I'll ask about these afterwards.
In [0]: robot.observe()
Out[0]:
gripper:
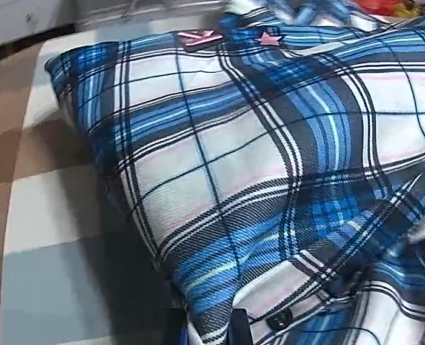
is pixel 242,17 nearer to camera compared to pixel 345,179 No.
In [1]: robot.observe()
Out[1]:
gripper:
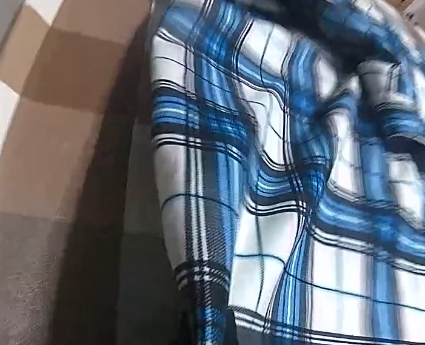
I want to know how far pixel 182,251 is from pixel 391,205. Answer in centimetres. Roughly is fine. About 18 centimeters.
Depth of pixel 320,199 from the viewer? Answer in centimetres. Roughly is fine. About 20 centimeters.
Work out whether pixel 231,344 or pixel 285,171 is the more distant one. Pixel 285,171.
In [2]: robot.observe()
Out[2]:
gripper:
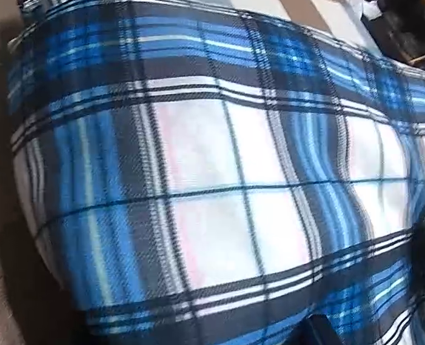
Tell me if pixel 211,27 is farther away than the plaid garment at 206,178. Yes.
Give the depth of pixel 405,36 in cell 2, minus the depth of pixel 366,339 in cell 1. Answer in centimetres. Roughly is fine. 95 centimeters.
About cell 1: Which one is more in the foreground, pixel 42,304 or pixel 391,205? Pixel 42,304.
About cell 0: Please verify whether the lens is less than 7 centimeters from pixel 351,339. No.
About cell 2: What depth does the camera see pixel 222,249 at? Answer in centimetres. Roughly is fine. About 9 centimeters.
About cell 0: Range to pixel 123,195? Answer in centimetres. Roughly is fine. About 14 centimeters.
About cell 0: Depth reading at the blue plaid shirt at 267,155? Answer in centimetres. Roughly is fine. About 13 centimeters.
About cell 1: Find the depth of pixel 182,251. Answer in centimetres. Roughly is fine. About 12 centimeters.
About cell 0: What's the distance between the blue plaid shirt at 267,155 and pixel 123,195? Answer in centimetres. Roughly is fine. About 5 centimeters.
